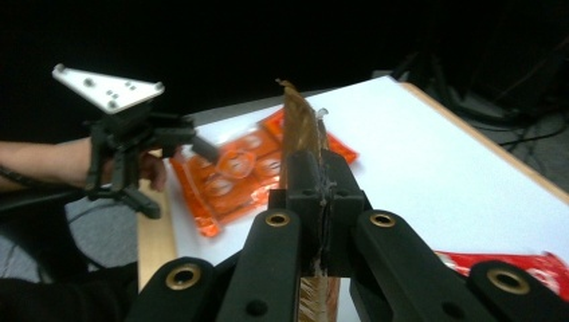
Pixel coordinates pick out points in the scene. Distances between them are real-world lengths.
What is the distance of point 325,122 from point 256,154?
6.27 inches

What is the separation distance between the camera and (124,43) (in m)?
0.942

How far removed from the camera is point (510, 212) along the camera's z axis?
0.384 meters

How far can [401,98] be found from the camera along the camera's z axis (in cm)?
58.3

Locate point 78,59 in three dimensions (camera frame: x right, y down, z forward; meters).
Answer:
(-0.643, -0.316, 0.906)

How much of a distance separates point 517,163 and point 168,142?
520 mm

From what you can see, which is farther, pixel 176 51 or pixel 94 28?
pixel 176 51

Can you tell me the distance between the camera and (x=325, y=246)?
0.083 metres

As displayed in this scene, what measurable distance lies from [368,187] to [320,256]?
36.1 centimetres

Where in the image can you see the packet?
[299, 126]

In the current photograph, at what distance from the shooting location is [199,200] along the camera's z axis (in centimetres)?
40.2

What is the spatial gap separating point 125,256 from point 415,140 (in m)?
1.054

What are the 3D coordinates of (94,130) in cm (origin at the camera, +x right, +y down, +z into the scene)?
(-19.8, -3.1, 30.3)

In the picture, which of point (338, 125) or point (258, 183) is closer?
point (258, 183)

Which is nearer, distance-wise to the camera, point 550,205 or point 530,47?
point 550,205

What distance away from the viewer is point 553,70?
4.021 feet

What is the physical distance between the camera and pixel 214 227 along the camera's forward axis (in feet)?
1.217

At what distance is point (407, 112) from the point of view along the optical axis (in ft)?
1.809
